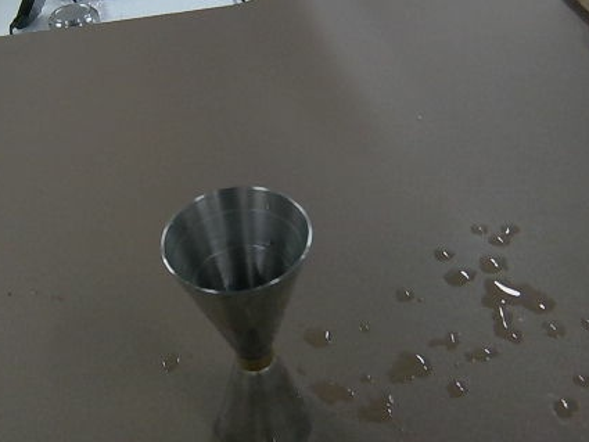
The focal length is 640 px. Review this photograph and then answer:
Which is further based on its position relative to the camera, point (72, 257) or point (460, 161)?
point (460, 161)

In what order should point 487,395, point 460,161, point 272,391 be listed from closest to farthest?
point 272,391 → point 487,395 → point 460,161

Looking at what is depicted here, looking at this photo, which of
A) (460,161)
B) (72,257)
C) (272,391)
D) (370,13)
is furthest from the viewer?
(370,13)

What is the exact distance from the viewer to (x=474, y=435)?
0.273 metres

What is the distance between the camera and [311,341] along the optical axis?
31.0cm

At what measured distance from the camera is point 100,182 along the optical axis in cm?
40.4

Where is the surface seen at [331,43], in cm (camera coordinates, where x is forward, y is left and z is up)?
(51.5, -2.9, 14.1)

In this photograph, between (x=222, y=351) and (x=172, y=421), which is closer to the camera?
(x=172, y=421)

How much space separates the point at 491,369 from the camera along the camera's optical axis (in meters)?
0.296

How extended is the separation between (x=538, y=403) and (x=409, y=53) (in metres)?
0.298

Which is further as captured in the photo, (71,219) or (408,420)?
(71,219)

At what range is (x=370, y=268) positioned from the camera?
1.125ft

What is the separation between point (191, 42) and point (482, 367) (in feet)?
1.180

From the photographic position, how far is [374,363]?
30.0 centimetres

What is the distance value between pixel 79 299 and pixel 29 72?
0.850 ft

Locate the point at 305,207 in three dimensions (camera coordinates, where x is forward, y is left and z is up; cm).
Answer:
(37.9, -0.6, 0.8)

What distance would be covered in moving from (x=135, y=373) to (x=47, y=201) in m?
0.148

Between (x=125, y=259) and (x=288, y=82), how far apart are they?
0.198 m

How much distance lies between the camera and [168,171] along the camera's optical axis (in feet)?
1.341

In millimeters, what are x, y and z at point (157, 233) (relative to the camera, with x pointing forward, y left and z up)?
(368, 79, -7)

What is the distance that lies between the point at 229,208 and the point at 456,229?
183mm

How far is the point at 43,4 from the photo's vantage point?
796mm

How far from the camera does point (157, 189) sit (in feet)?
1.298
